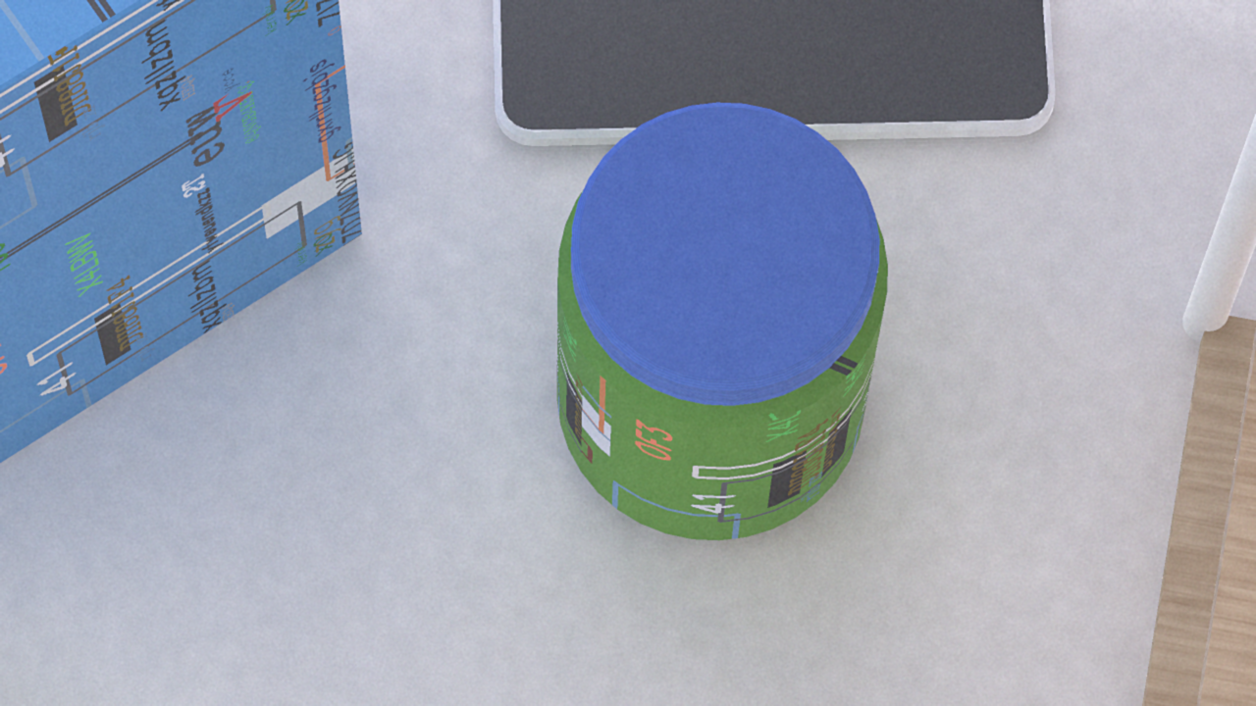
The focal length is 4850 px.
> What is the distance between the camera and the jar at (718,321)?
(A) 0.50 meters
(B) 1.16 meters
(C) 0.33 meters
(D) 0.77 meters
(B) 1.16 meters
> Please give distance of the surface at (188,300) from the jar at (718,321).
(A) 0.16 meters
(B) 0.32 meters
(A) 0.16 meters
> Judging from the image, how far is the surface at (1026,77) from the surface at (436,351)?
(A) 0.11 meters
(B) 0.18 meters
(B) 0.18 meters
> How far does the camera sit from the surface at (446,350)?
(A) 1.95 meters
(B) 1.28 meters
(B) 1.28 meters
